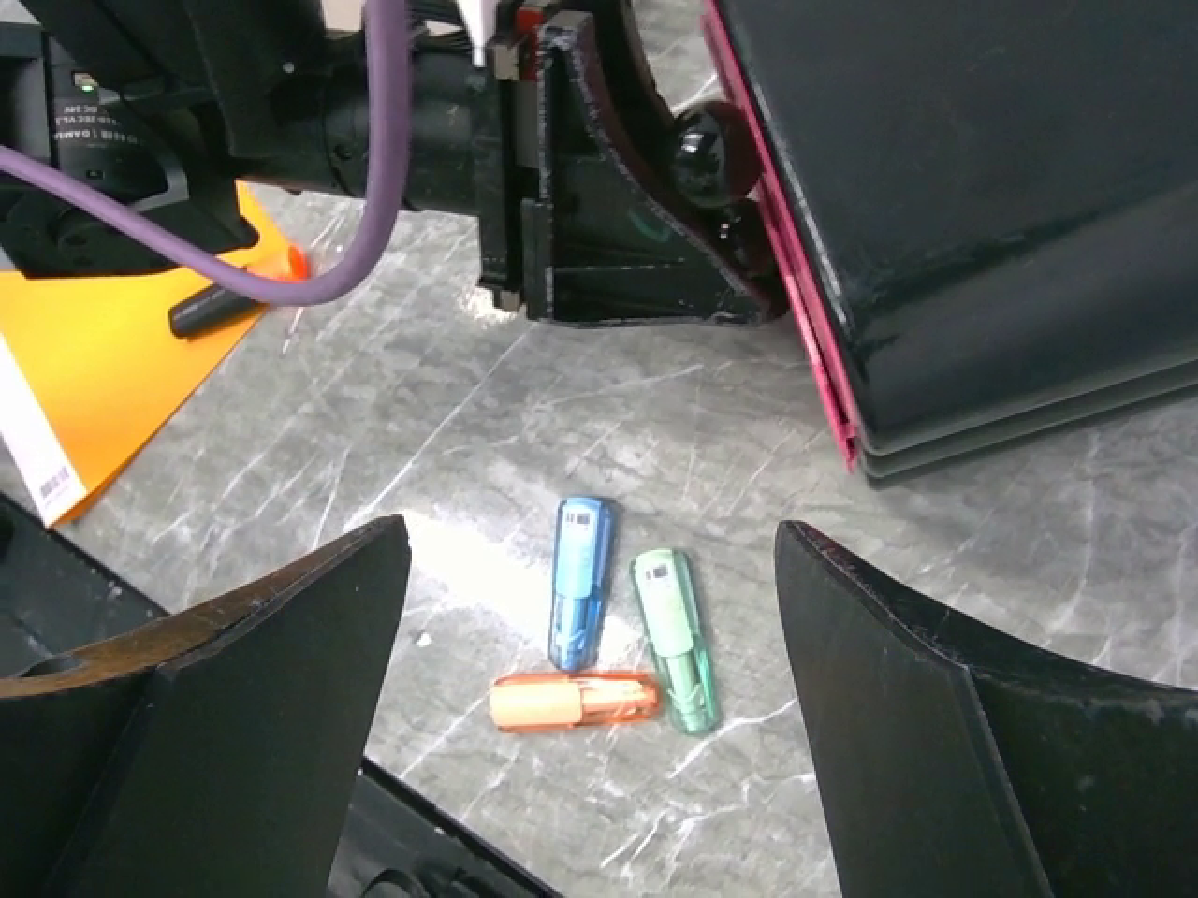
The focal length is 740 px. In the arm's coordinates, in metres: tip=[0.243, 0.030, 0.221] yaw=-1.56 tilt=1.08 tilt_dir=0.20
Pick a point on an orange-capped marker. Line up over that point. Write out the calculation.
Orange-capped marker: at (530, 702)
Going straight down, the gripper lands at: (758, 557)
Gap right in the image ≈ -0.111 m
Gap up in the image ≈ -0.071 m
Image right, in the arm's axes = (cos(yaw), sin(yaw)) = (cos(-1.56), sin(-1.56)) = (0.011, -1.000)
Image up, in the arm's axes = (-sin(yaw), cos(yaw)) = (1.000, 0.011)
Move = gap right × image right + gap up × image up = -0.111 × (0.011, -1.000) + (-0.071) × (1.000, 0.011) = (-0.072, 0.110) m
New position = tip + move = (0.243, 0.030) + (-0.072, 0.110) = (0.171, 0.140) m
Distance to move = √((-0.072)² + 0.110²) = 0.131 m
Lined up to begin with (within 0.02 m)? 0.131 ≥ 0.02, so no
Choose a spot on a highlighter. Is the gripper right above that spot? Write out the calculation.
Highlighter: at (663, 580)
Going straight down, the gripper lands at: (758, 557)
Gap right in the image ≈ -0.042 m
Gap up in the image ≈ -0.012 m
Image right, in the arm's axes = (cos(yaw), sin(yaw)) = (cos(-1.56), sin(-1.56)) = (0.011, -1.000)
Image up, in the arm's axes = (-sin(yaw), cos(yaw)) = (1.000, 0.011)
Move = gap right × image right + gap up × image up = -0.042 × (0.011, -1.000) + (-0.012) × (1.000, 0.011) = (-0.012, 0.042) m
New position = tip + move = (0.243, 0.030) + (-0.012, 0.042) = (0.231, 0.072) m
Distance to move = √((-0.012)² + 0.042²) = 0.044 m
Lined up (within 0.02 m)? 0.044 ≥ 0.02, so no
